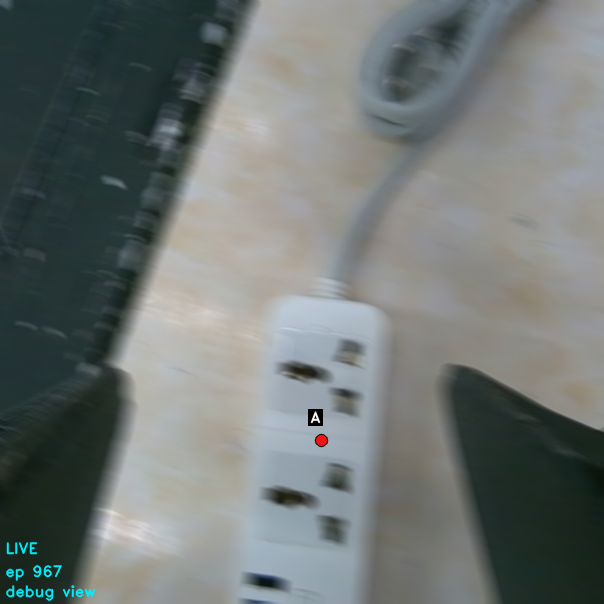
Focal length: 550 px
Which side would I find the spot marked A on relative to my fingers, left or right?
right
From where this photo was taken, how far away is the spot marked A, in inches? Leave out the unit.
8.5
